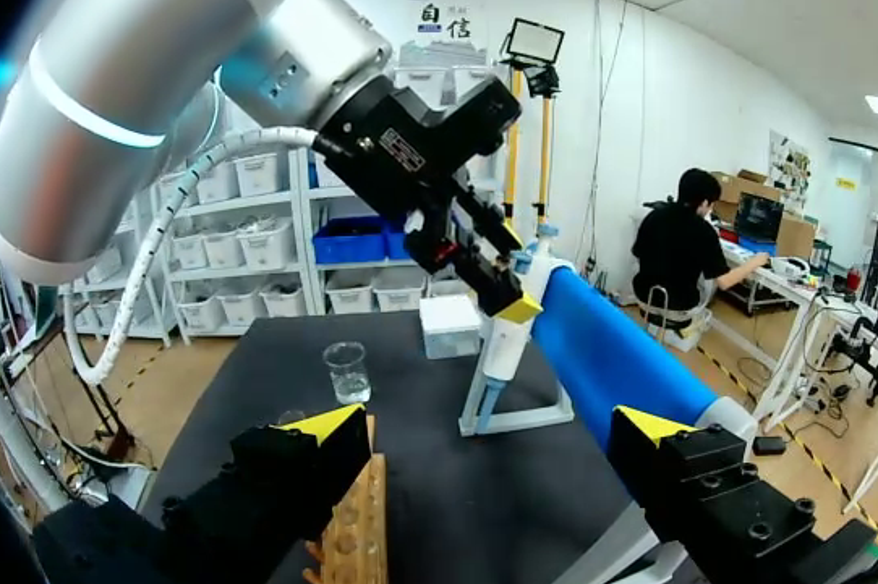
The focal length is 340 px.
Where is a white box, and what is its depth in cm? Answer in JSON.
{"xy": [449, 317], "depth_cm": 62.8}
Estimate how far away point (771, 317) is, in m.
2.388
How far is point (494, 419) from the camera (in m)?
0.455
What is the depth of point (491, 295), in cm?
21.4
